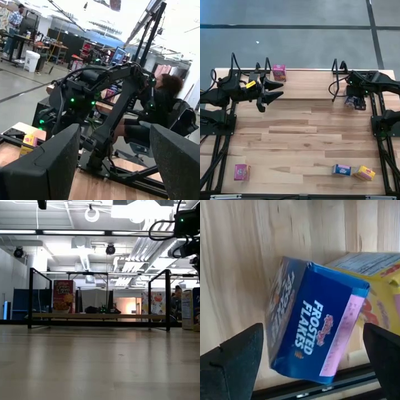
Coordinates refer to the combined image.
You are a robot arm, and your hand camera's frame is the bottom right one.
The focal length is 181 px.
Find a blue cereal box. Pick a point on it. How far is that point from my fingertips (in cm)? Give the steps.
Where the fingertips would meet: pixel (317, 331), depth: about 10.9 cm
Blue cereal box: pixel (310, 333), depth: about 9.9 cm
Forward = object depth - fingertip depth = 9.9 - 10.9 = -1.0 cm
Right of the fingertips: about -0.5 cm
Down from the fingertips: about -0.1 cm
Distance = sqrt(forward^2 + right^2 + down^2) = sqrt((-1.0)^2 + (-0.5)^2 + (-0.1)^2) = 1.1 cm
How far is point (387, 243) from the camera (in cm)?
23.4
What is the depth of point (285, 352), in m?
0.10
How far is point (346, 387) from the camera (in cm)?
26.0
